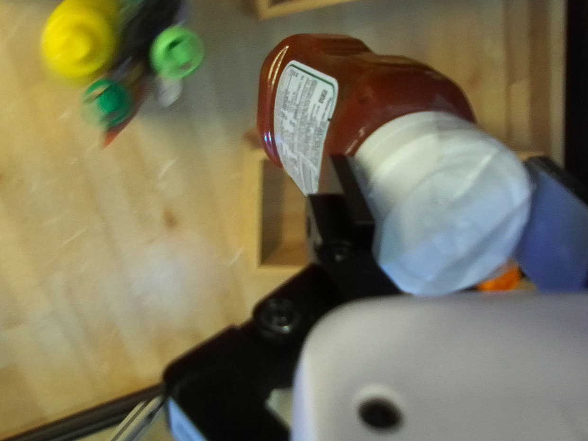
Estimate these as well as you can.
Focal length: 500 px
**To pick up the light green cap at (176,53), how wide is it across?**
3.5 centimeters.

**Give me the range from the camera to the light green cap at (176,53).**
31.8 centimeters.

